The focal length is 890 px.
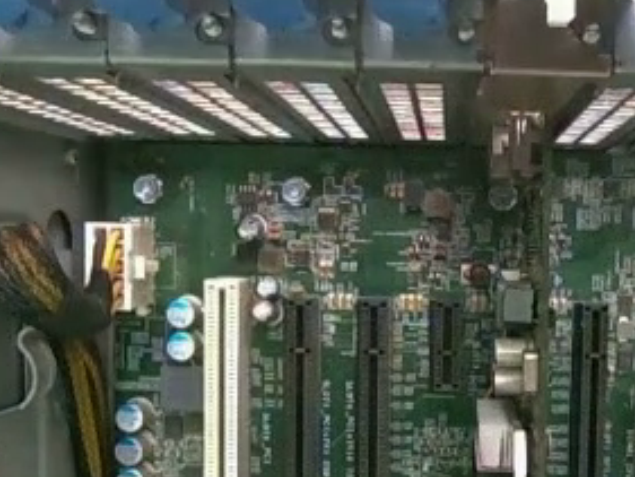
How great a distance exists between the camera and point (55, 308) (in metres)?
0.199

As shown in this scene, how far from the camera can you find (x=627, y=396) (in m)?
0.242

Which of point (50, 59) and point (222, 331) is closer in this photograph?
point (50, 59)

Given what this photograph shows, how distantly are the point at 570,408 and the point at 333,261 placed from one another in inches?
3.12

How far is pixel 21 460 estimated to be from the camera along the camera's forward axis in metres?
0.228

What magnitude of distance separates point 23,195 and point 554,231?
0.452 ft

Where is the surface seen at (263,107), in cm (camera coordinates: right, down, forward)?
(-1.1, -2.7, 19.4)

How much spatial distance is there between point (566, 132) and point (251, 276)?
99mm

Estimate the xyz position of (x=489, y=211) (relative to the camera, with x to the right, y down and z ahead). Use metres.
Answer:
(0.049, -0.008, 0.250)

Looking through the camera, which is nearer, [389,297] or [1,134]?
[1,134]

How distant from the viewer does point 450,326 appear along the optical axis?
0.247 metres

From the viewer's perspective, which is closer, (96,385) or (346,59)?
(346,59)

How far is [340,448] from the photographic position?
0.254m

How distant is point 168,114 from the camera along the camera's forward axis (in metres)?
0.207

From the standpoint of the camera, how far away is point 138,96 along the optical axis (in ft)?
0.601

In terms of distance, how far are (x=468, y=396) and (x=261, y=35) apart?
0.137 m

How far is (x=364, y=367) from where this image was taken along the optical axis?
0.251 metres

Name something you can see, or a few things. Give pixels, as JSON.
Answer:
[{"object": "gpu", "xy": [516, 428]}]
